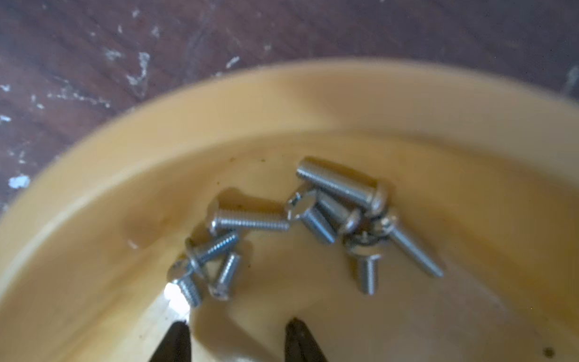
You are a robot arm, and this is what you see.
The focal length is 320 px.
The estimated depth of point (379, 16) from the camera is 9.0 centimeters.
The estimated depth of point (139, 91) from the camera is 8.9 centimeters.
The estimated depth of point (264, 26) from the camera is 8.8 centimeters.
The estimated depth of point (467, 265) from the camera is 10.0 centimeters.
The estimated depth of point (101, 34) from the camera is 8.6 centimeters.
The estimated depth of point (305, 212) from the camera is 9.2 centimeters.
